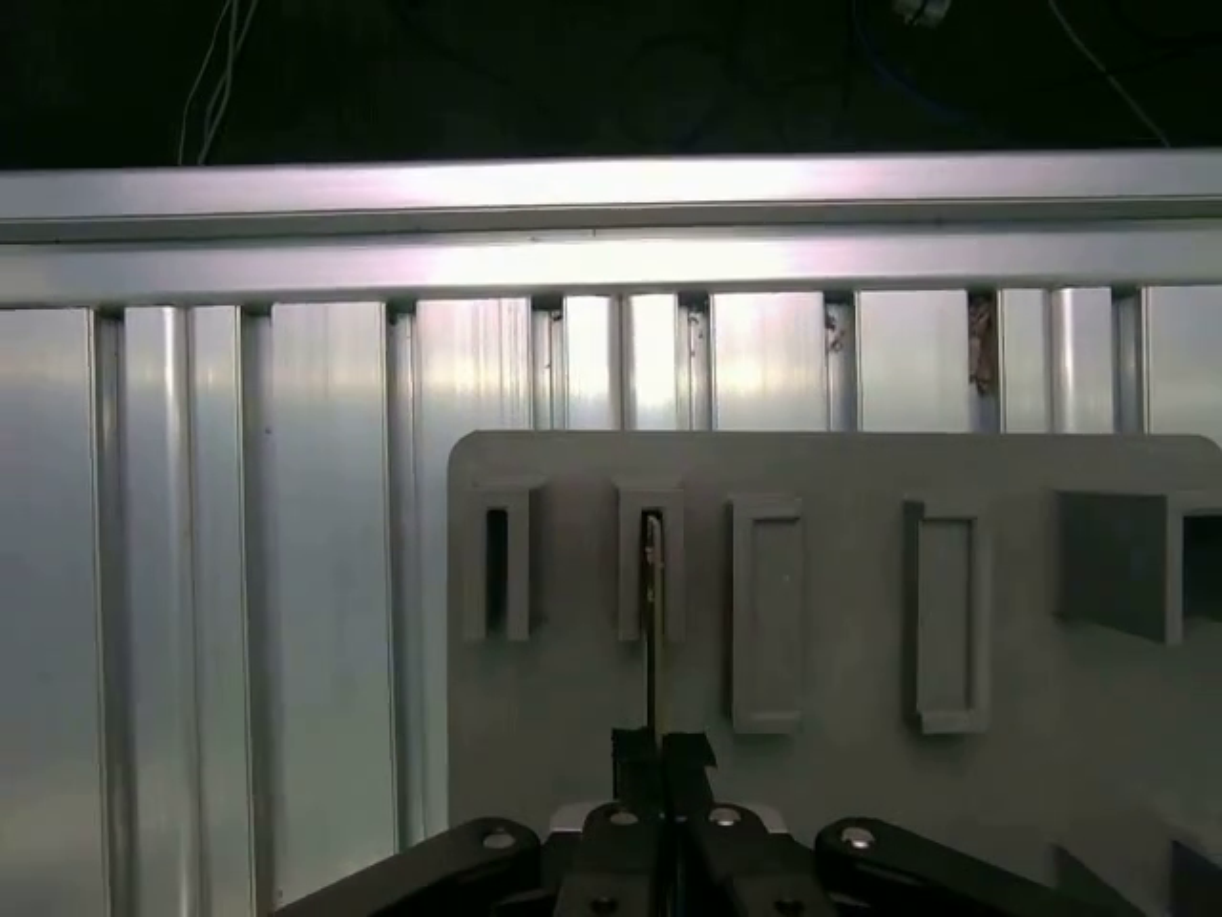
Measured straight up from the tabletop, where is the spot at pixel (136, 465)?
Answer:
0.0 cm
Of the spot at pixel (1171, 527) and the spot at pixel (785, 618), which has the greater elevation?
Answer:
the spot at pixel (1171, 527)
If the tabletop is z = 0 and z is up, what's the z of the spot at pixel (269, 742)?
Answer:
0.0 cm
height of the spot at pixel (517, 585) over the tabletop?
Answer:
3.1 cm
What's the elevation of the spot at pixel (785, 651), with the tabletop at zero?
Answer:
1.7 cm
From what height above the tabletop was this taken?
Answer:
20.6 cm
